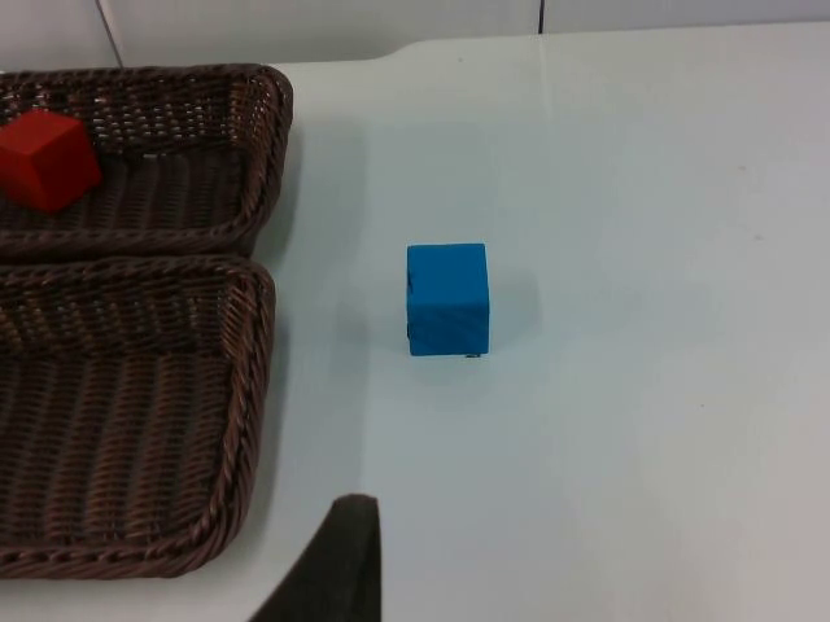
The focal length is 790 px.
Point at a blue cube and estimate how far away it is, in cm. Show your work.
Location: (448, 298)
Edges: (448, 244), (448, 355)
Span in pixels = 355 - 244 = 111 px
Actual span ~ 6.8 cm
Distance = focal length * actual span / span in pixels = 790 * 6.8 / 111 = 48.4 cm
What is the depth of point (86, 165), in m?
0.573
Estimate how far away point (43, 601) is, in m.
0.401
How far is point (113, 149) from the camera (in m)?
0.616
